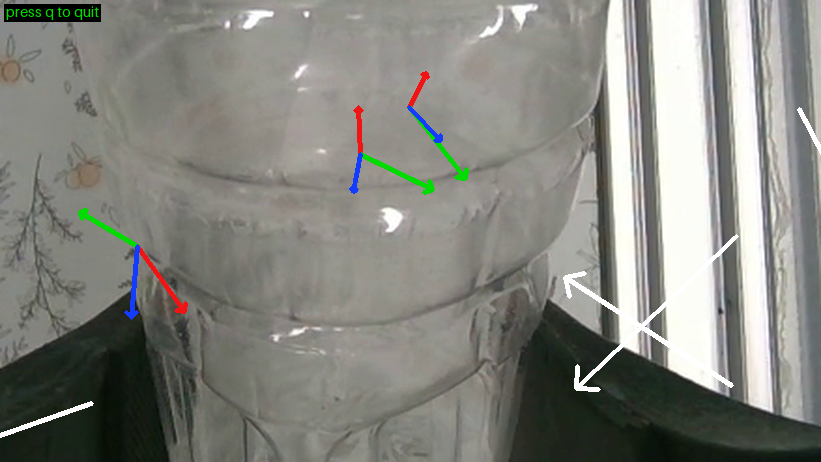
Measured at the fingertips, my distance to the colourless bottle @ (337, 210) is 7 cm.
